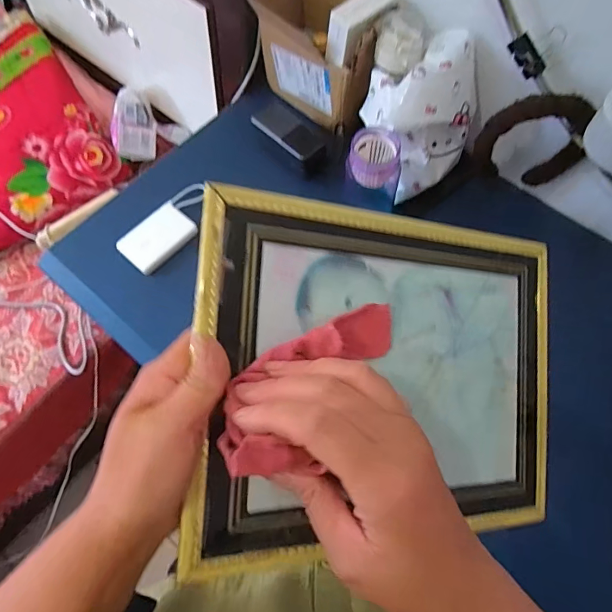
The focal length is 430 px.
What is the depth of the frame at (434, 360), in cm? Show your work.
Opposite edges: (211, 181), (211, 580)
Physical size ≈ 26.3 cm
Apparent size = 580 - 181 = 399 px
Depth = focal length · physical size / apparent size = 430 · 26.3 / 399 = 28.3 cm
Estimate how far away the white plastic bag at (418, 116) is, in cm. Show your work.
Opposite edges: (436, 34), (435, 185)
Physical size ≈ 21.8 cm
Apparent size = √((436 - 435)² + (185 - 34)²) = 151 px
Depth = focal length · physical size / apparent size = 430 · 21.8 / 151 = 62.1 cm
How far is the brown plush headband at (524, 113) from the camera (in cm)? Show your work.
Opposite edges: (469, 154), (585, 153)
Physical size ≈ 15.9 cm
Apparent size = √((585 - 469)² + (154 - 153)²) = 116 px
Depth = focal length · physical size / apparent size = 430 · 15.9 / 116 = 58.9 cm
